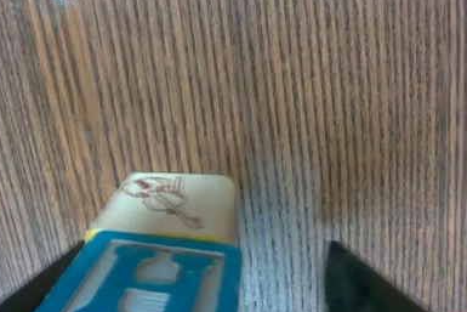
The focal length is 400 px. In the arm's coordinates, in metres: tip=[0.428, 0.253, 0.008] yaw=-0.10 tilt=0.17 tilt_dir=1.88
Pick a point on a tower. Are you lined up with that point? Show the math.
Tower: at (157, 216)
Where the gripper would land: (215, 216)
Offset right in the picture ≈ -0.011 m
Offset up in the picture ≈ 0.015 m
Picture right, in the arm's axes = (cos(yaw), sin(yaw)) = (cos(-0.10), sin(-0.10)) = (0.995, -0.100)
Picture up, in the arm's axes = (-sin(yaw), cos(yaw)) = (0.100, 0.995)
Move = offset right × picture right + offset up × picture up = -0.011 × (0.995, -0.100) + 0.015 × (0.100, 0.995) = (-0.009, 0.016) m
Target = tip + move = (0.428, 0.253) + (-0.009, 0.016) = (0.419, 0.269) m
Length of the move = √((-0.009)² + 0.016²) = 0.018 m
Lined up (within 0.02 m)? 0.018 < 0.02, so yes
